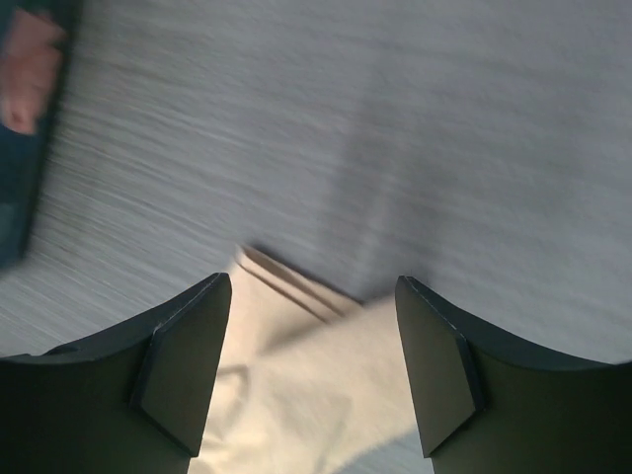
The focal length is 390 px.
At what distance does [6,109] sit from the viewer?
27.3 cm

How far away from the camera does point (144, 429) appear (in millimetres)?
78

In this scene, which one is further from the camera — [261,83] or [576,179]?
[261,83]

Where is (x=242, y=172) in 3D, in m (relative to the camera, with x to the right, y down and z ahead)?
(-0.050, -0.043, 0.257)

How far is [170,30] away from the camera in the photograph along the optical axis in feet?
0.868

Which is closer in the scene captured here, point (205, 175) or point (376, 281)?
point (376, 281)

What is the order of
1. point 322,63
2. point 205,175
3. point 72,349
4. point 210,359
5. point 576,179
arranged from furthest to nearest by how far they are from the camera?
point 205,175, point 322,63, point 576,179, point 210,359, point 72,349

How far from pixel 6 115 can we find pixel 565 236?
370 millimetres

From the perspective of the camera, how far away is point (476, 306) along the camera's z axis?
0.215 m

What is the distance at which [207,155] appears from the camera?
0.264m

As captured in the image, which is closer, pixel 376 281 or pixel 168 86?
pixel 376 281

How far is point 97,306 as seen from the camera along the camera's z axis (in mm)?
315

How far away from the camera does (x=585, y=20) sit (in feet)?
0.606

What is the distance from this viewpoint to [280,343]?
0.258 m

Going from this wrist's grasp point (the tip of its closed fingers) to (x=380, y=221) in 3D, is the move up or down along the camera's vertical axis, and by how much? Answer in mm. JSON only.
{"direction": "up", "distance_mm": 27}

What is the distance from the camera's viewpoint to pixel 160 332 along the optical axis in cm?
8.7

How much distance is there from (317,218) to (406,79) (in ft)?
0.313

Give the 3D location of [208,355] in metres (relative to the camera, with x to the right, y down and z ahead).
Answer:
(-0.034, 0.038, 0.121)

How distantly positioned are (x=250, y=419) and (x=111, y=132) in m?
0.231

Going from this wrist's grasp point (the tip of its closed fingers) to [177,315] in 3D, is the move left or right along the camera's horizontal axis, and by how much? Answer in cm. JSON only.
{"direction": "left", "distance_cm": 3.3}

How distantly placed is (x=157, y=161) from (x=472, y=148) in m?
0.212

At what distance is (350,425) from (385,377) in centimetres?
4.0

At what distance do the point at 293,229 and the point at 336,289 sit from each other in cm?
4.7

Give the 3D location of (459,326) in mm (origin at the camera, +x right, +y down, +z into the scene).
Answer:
(34, 22, 93)

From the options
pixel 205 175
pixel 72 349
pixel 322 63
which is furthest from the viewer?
pixel 205 175

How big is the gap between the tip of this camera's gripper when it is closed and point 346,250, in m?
0.091

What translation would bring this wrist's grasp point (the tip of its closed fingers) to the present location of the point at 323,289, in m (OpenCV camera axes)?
(0.006, 0.016, 0.094)
